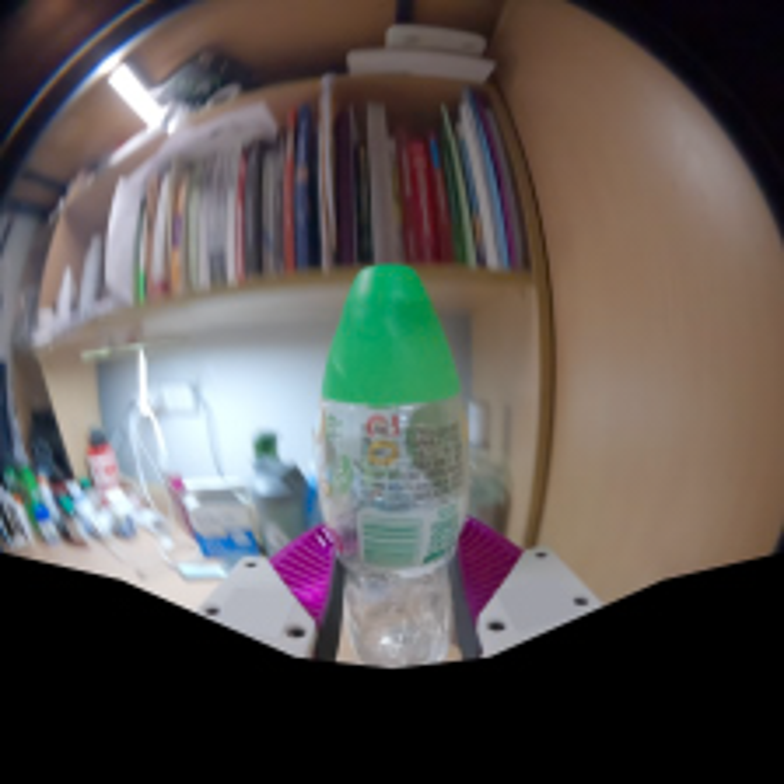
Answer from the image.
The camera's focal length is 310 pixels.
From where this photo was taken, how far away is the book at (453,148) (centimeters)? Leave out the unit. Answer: 31.2
